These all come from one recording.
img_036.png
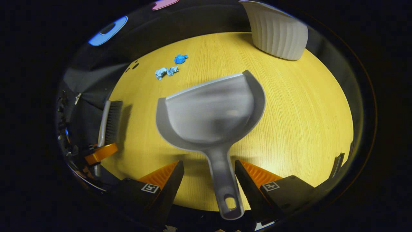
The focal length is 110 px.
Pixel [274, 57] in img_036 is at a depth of 200 mm.
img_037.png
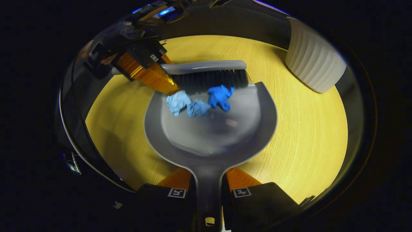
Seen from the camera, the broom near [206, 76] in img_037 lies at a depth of 162 mm.
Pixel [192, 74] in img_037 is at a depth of 159 mm.
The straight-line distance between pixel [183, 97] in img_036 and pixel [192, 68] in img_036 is 113 mm.
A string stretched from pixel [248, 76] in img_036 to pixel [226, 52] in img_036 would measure 150 mm.
